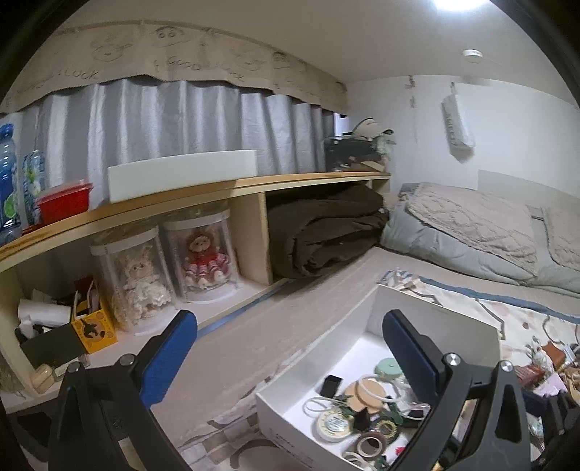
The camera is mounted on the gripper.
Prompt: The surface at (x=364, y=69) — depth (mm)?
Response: 908

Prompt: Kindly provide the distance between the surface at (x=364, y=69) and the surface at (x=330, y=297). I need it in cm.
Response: 125

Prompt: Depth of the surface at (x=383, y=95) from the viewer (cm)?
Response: 104

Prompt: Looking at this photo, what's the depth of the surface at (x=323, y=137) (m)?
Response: 1.16

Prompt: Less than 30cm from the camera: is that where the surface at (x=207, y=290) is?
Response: No

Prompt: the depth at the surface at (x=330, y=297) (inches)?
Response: 23

